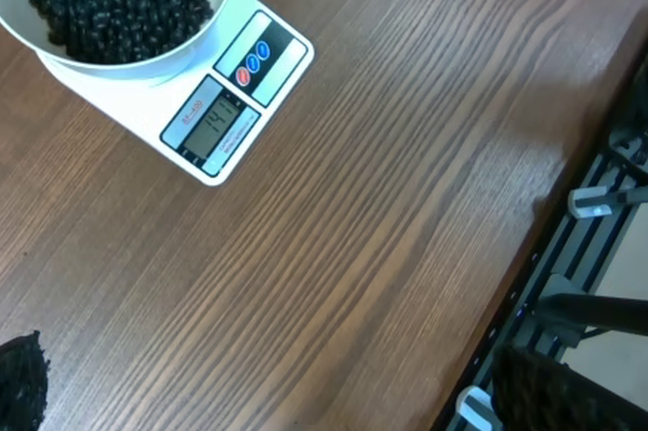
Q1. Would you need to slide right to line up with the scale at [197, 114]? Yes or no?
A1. No.

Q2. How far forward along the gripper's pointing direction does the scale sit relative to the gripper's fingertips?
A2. Roughly 12.0 inches.

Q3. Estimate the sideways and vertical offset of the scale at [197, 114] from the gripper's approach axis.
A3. Left 2.6 inches / down 1.6 inches.

